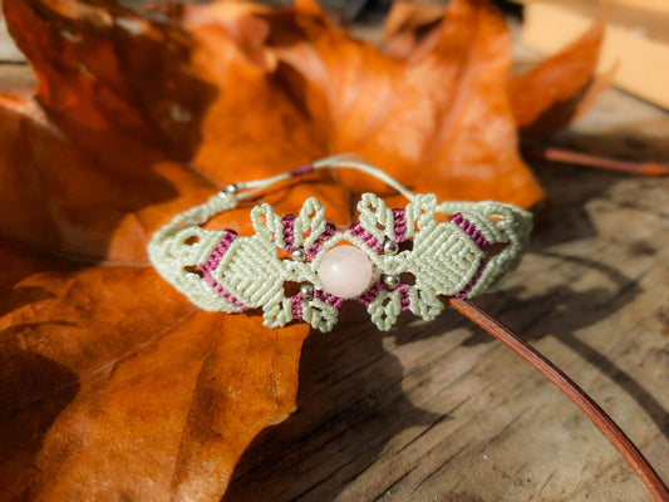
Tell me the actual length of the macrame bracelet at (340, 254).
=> 0.062 metres
